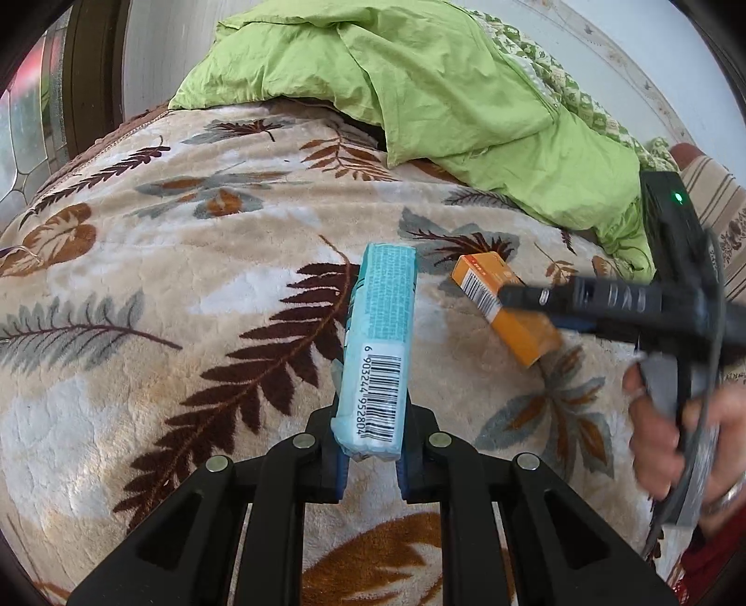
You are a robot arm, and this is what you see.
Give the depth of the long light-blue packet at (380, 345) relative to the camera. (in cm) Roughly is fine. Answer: 9 centimetres.
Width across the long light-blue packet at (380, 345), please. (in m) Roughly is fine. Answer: 0.02 metres.
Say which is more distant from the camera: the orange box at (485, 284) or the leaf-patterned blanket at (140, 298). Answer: The orange box.
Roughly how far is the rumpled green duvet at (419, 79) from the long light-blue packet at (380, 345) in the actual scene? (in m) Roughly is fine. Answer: 0.38 metres.
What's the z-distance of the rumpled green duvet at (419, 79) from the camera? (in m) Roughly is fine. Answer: 0.29 metres.
